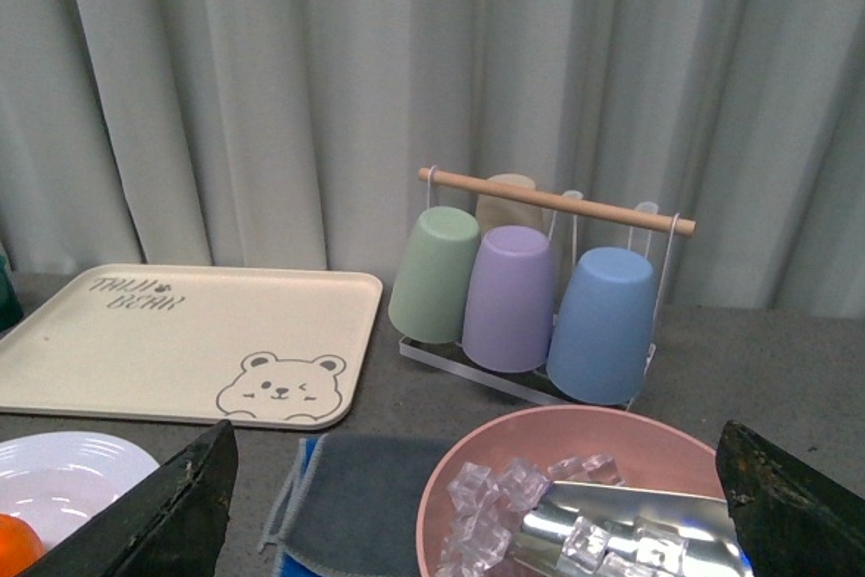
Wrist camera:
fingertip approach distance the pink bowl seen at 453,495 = 0.169 meters
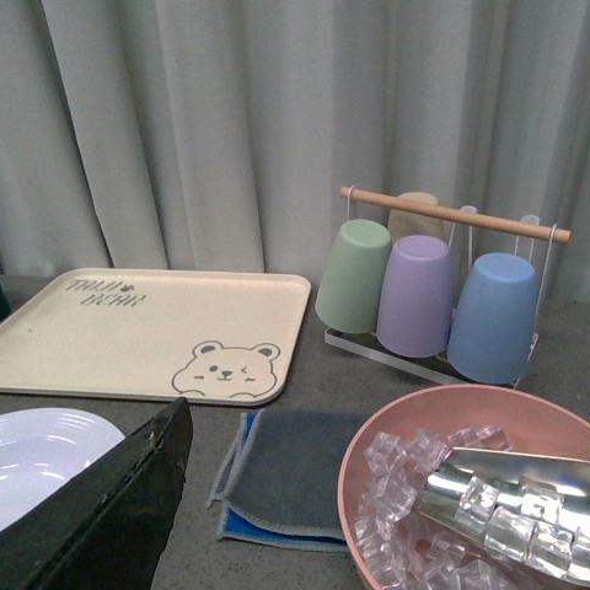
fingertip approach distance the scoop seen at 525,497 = 0.130 meters
